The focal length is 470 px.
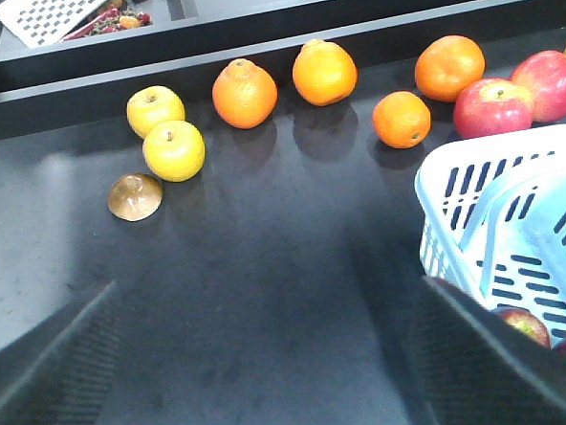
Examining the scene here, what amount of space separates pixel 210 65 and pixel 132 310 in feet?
1.245

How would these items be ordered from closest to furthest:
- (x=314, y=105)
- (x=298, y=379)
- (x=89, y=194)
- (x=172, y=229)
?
(x=298, y=379)
(x=172, y=229)
(x=89, y=194)
(x=314, y=105)

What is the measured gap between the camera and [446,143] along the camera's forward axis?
66.8cm

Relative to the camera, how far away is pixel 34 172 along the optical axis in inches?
26.75

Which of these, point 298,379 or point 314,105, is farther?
point 314,105

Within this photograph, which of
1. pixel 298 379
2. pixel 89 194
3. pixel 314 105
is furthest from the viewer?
pixel 314 105

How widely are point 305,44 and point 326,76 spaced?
0.240 feet

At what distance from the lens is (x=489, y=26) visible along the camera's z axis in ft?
2.550

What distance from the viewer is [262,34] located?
80.8cm

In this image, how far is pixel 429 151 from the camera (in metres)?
0.660

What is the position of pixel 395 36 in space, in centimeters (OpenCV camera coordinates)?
(17.8, -27.9, 75.1)

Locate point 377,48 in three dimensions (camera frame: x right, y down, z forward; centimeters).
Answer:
(15.2, -26.4, 76.0)

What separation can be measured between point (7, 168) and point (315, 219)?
1.507 ft

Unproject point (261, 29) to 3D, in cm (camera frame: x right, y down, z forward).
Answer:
(-3.7, -31.3, 79.9)

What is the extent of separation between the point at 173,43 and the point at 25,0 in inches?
15.51

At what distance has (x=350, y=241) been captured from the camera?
1.912ft

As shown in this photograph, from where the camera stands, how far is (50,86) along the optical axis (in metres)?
0.687

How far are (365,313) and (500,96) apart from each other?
0.321 meters

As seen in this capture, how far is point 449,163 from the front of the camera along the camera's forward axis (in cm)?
46.2

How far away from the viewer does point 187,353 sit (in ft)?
1.672

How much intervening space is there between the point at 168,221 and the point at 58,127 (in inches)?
10.89

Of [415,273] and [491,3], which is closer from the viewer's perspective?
[415,273]

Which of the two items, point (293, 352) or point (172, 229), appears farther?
point (172, 229)
